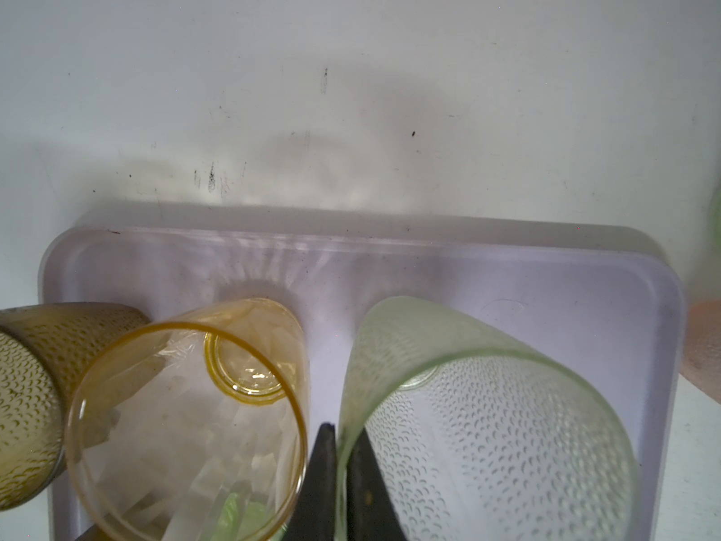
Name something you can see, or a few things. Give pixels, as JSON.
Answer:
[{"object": "pale dimpled tumbler", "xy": [494, 422]}]

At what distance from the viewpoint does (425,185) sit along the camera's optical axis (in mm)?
184

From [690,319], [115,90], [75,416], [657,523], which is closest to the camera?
[75,416]

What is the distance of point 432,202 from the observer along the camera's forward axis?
0.18m

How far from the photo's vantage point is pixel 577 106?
18.3 centimetres

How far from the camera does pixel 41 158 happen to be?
0.556 ft

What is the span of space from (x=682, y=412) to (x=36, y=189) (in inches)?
16.73

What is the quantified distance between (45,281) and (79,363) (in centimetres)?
9.3

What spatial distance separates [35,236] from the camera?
0.573 ft

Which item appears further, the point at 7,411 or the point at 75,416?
the point at 7,411

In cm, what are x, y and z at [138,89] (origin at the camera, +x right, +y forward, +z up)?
(-13.2, 16.8, 10.0)

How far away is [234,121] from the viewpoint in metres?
0.17

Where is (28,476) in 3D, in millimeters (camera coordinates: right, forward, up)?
(-146, 125, -85)

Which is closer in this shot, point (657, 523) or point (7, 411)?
point (7, 411)

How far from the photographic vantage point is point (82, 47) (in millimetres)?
164

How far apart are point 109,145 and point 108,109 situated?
1.9 centimetres

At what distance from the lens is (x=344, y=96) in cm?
17.6

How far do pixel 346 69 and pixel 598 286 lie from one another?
0.19 meters
